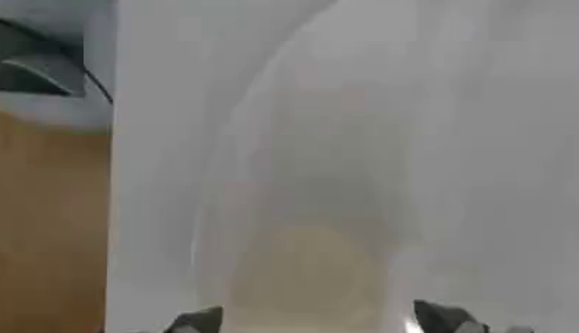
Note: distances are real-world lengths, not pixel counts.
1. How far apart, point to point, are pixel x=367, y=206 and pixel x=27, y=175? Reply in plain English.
Estimated: 108.3 centimeters.
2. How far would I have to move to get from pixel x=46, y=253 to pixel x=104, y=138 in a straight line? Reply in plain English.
Around 30.8 centimeters, point to point.
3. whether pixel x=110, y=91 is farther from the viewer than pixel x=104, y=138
nope
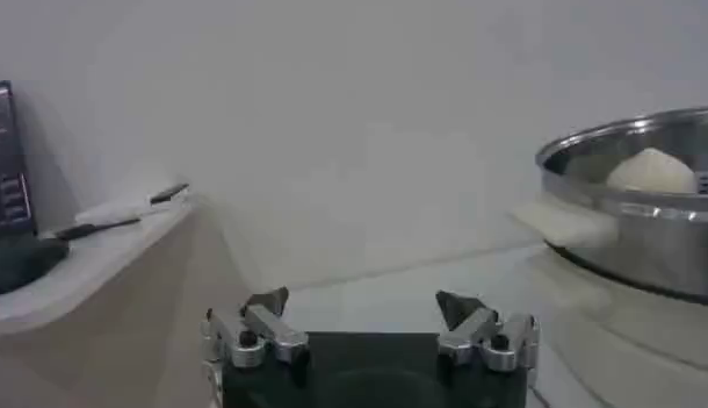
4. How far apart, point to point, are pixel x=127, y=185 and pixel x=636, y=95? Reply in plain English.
Estimated: 85.0 centimeters.
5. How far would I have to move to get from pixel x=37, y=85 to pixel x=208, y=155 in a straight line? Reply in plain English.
Around 29.9 centimeters, point to point.
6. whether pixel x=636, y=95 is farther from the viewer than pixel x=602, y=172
yep
